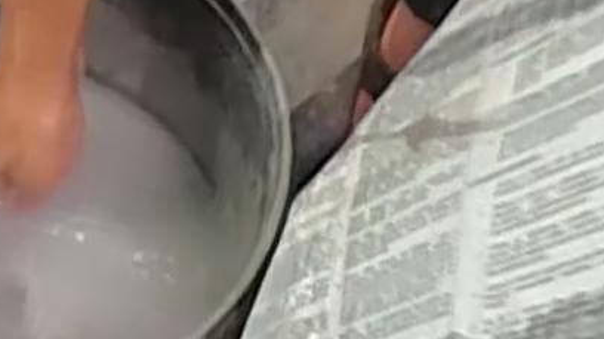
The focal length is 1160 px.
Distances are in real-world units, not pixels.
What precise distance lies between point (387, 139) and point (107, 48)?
32.1 cm

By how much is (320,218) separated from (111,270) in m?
0.276

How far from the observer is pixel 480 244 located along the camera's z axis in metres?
0.336

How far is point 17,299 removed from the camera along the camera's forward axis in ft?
2.181

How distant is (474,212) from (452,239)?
0.47 inches

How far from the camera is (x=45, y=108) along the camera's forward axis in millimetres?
605

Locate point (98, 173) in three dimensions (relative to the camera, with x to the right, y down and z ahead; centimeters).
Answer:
(-12.2, 0.3, 68.7)

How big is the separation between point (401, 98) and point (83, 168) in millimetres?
314

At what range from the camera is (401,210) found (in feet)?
1.257

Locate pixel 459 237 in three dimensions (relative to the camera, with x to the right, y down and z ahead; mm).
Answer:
(47, 20, 346)

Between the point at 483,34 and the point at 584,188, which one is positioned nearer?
the point at 584,188

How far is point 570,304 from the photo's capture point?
11.54 inches

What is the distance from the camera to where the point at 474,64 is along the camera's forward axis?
0.382 metres

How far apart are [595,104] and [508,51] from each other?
56mm

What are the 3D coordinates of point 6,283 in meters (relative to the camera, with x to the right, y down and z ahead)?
(-0.171, 0.066, 0.668)

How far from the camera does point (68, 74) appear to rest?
2.006ft

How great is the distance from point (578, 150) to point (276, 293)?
0.167 metres

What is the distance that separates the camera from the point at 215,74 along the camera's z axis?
26.00 inches

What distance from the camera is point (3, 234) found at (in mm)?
679
